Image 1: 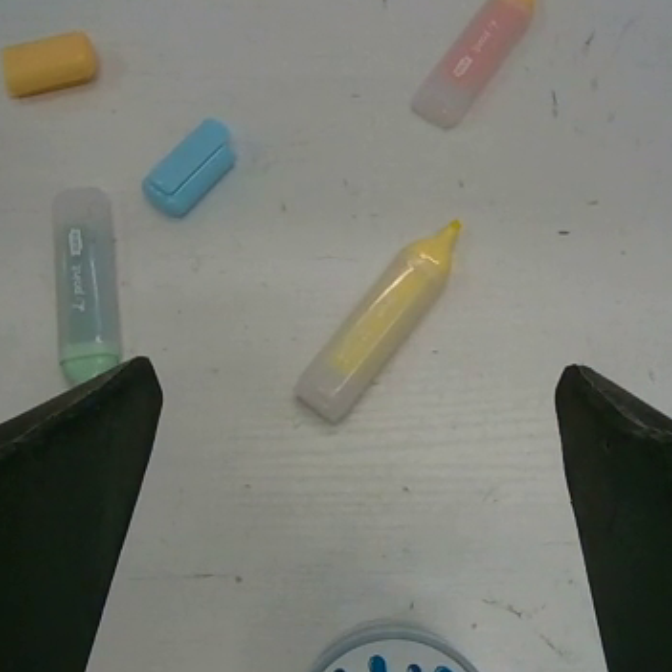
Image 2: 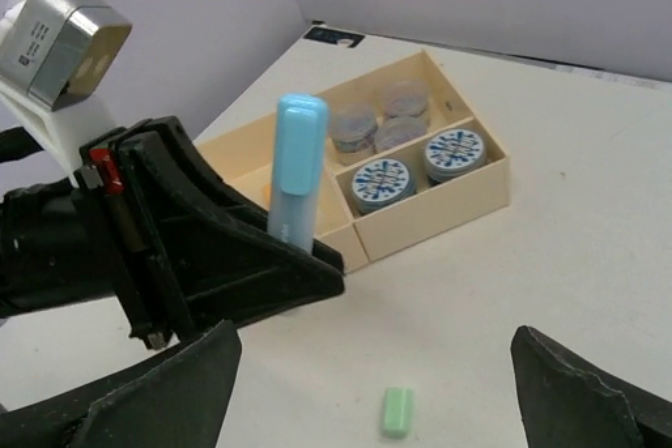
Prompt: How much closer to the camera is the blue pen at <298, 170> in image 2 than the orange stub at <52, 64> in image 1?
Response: 0.100 m

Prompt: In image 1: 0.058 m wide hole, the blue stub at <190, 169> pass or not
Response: yep

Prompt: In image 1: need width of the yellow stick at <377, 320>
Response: 0.025 m

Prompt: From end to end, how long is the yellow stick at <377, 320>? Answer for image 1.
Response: 0.104 m

